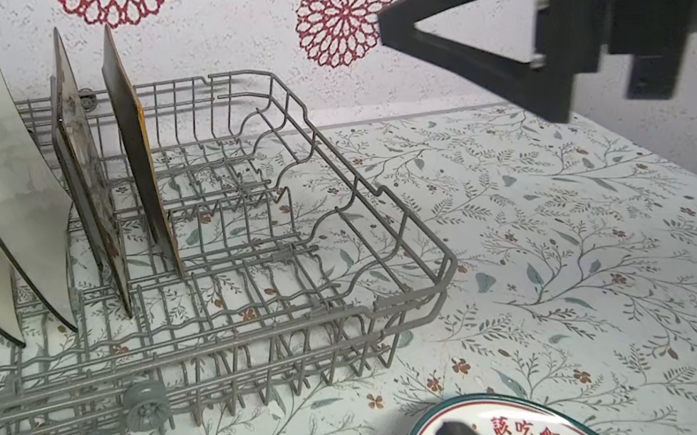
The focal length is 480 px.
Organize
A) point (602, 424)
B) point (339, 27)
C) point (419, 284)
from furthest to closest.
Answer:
point (339, 27) > point (419, 284) > point (602, 424)

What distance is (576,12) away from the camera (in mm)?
181

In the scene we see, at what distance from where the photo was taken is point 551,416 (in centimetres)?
42.5

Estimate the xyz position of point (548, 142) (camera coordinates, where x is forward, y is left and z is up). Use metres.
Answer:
(0.880, -0.303, 0.117)

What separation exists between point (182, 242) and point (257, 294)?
0.371 ft

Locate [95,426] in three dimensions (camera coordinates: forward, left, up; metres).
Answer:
(0.358, 0.202, -0.159)

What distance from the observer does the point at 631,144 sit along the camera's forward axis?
0.912 meters

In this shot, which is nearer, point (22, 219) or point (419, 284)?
point (22, 219)

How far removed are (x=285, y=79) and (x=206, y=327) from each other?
457mm

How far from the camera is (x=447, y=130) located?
0.868 m

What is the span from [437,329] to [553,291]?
150 millimetres

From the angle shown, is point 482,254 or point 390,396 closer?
point 390,396

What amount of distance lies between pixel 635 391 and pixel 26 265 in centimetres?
53.5

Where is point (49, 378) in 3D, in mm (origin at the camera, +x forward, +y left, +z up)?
(375, 258, -135)

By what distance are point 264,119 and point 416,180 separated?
0.262m

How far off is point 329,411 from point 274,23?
533mm

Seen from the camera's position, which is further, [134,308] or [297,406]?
[134,308]

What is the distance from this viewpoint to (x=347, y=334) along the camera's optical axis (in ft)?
1.561

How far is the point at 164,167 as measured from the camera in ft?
2.118

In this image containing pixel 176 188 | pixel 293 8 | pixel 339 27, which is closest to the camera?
pixel 176 188

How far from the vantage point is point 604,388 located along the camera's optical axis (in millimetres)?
511

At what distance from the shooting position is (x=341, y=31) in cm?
78.8

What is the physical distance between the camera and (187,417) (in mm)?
386
